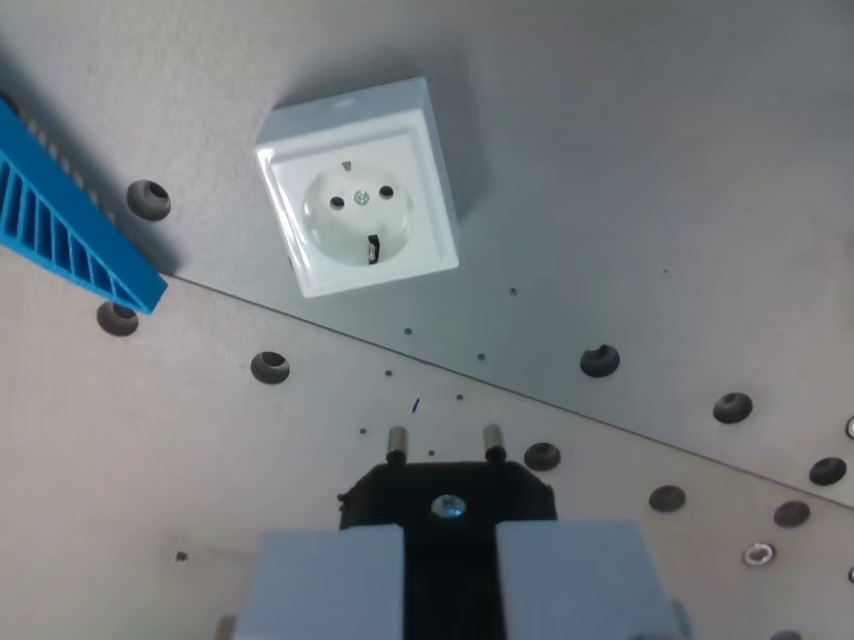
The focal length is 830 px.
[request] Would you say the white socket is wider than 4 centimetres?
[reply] yep
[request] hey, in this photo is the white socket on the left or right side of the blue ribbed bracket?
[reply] right
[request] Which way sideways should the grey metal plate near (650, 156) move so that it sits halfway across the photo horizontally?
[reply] left
